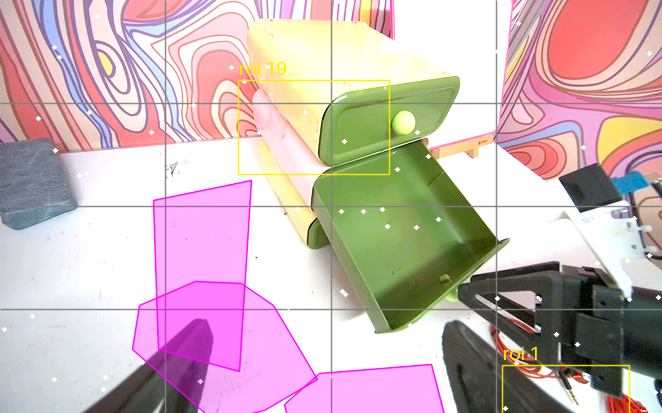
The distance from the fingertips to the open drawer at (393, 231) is 23.6 cm.
